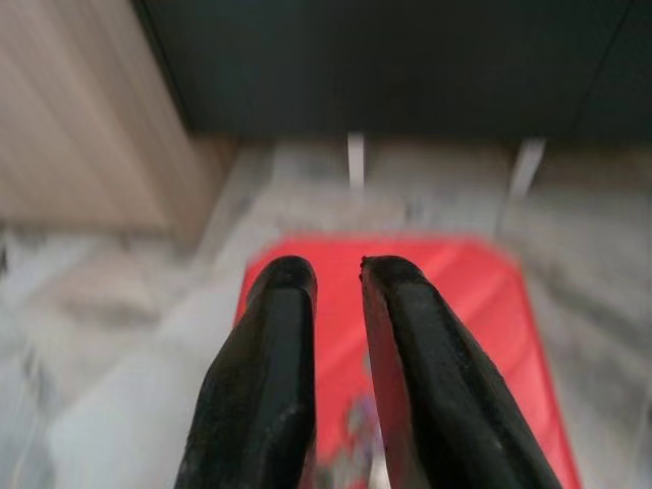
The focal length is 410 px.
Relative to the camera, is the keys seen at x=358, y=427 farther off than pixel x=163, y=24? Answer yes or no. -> no
